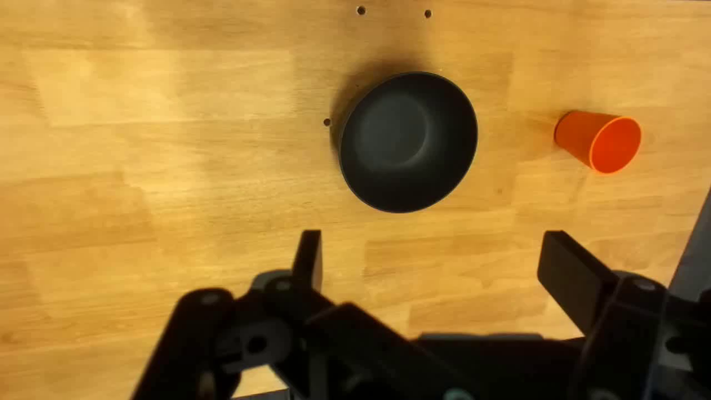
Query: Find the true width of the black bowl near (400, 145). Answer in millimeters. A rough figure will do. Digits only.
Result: 174
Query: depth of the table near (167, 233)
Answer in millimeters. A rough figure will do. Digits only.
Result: 530
